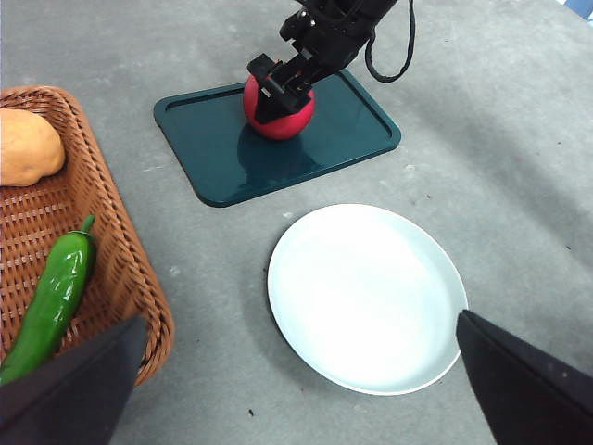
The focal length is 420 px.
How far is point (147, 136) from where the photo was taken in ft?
1.499

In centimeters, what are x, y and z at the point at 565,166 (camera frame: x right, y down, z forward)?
(34.9, -7.6, 56.3)

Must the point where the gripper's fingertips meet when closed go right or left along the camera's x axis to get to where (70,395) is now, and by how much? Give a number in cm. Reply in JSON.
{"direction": "left", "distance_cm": 5.0}

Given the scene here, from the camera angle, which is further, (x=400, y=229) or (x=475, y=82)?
(x=475, y=82)

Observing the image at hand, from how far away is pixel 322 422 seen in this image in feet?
1.075

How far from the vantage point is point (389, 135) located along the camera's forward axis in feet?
1.716

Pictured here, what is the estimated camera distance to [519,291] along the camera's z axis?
1.416ft

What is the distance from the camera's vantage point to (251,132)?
485 mm

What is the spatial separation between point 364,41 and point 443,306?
252 millimetres

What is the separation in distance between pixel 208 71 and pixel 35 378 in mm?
508

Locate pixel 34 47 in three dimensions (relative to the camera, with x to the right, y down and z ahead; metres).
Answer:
(-0.321, -0.210, 0.504)

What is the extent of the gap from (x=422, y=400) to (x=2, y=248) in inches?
14.51

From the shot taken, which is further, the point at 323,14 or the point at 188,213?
the point at 188,213

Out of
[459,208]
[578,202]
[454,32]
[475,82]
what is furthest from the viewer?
[454,32]

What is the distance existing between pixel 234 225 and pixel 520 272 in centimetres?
30.2

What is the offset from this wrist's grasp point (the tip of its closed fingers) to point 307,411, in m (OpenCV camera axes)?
(0.002, 0.117, 0.207)

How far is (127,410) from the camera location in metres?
0.308

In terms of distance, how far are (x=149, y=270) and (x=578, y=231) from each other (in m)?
0.476

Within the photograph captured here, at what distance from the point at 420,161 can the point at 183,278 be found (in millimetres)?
312

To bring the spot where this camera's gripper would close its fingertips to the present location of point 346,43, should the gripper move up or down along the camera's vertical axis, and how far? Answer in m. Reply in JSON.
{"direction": "up", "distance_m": 0.187}

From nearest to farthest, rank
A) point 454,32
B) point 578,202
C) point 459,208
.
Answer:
point 459,208, point 578,202, point 454,32

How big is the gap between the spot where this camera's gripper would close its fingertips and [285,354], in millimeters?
243

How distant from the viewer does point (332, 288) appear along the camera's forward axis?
1.277 feet

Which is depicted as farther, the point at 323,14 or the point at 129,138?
the point at 129,138

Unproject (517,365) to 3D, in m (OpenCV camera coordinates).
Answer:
(0.046, 0.031, 0.092)

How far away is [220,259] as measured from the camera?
1.280 feet

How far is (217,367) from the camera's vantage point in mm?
336
